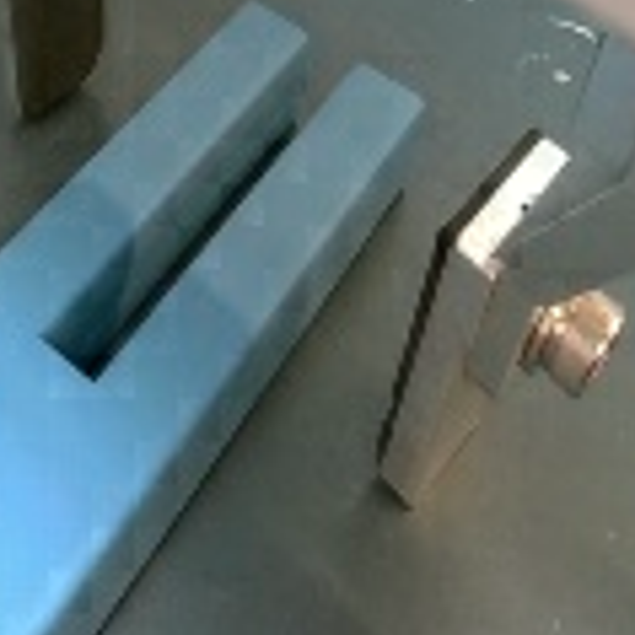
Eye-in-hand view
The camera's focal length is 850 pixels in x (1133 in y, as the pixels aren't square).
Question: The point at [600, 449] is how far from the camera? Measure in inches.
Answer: 5.7 inches

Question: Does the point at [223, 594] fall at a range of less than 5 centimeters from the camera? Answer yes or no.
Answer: no

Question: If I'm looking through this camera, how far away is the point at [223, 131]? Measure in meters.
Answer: 0.148 meters

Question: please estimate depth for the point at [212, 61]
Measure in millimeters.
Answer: 158 millimeters

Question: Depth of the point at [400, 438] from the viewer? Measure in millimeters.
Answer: 127 millimeters

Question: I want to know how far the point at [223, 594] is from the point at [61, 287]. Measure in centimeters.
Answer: 4.2 centimeters

